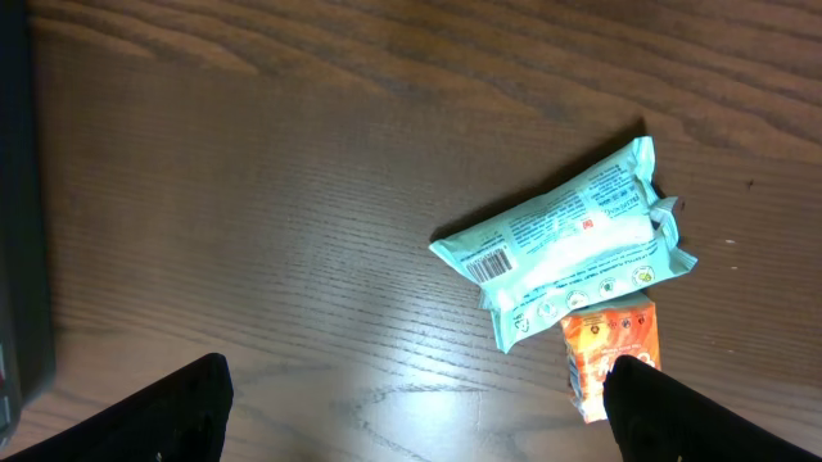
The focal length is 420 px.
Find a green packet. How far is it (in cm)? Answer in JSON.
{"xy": [578, 248], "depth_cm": 22.9}
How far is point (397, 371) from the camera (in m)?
0.285
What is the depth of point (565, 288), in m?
0.237
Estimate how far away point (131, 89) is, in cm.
24.1
